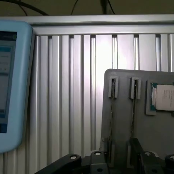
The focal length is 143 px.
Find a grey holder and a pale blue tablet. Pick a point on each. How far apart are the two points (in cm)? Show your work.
Grey holder: at (167, 138), depth ≈ 24.5 cm
Pale blue tablet: at (6, 83), depth ≈ 23.0 cm
Offset in the image plane ≈ 28.2 cm
Depth offset = 24.5 - 23.0 = 1.5 cm
Total distance = sqrt(offset in the image plane^2 + depth offset^2) = sqrt(28.2^2 + 1.5^2) = 28.2 cm
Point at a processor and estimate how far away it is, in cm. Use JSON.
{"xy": [166, 96], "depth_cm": 23.4}
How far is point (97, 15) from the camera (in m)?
0.26
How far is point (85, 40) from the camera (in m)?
0.26
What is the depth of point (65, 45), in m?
0.27
